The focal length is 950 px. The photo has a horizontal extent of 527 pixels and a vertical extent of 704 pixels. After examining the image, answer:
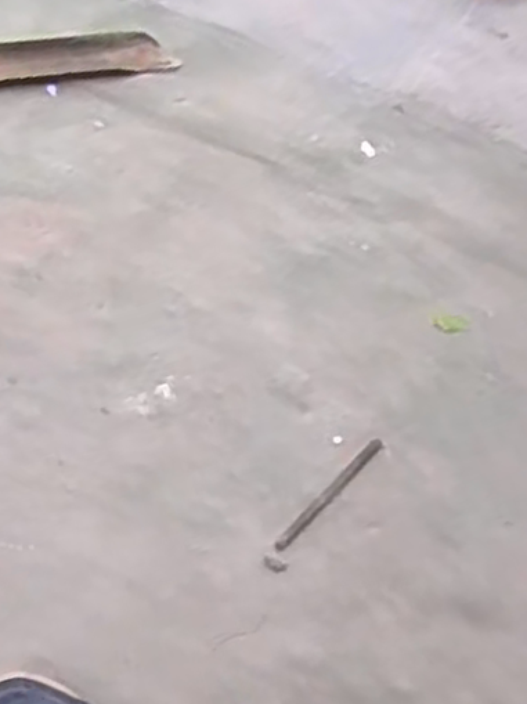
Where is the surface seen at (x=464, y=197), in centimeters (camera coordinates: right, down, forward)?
(20.7, -15.9, 102.4)

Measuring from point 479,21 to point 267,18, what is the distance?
0.243 metres

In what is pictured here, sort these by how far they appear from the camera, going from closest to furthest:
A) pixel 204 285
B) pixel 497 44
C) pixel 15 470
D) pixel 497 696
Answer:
pixel 497 696
pixel 15 470
pixel 204 285
pixel 497 44

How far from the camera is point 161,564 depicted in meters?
0.831

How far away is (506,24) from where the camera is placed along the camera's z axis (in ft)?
3.775

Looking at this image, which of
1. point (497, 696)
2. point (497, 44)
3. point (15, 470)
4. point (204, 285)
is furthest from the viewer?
point (497, 44)

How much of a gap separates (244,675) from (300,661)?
0.050 metres

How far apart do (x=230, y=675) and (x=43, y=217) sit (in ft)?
1.706

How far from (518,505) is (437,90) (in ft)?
1.596

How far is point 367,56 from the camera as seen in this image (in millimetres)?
1112

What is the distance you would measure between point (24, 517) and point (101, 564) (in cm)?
9.1

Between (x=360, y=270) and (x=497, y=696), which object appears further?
(x=360, y=270)

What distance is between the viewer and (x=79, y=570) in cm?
83.1

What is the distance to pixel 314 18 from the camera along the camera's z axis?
3.747 ft

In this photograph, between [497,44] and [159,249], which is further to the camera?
[497,44]

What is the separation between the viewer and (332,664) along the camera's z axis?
791 millimetres

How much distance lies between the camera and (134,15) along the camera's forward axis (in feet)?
3.821

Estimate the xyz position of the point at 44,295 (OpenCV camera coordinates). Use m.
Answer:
(-0.225, -0.058, 0.976)

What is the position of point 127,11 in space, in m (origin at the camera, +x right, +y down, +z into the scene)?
(-0.164, -0.406, 1.167)

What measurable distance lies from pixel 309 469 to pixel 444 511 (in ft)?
0.416

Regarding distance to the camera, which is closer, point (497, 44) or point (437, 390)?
point (437, 390)

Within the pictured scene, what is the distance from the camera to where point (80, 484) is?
0.875 metres

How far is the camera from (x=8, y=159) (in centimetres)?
106.1
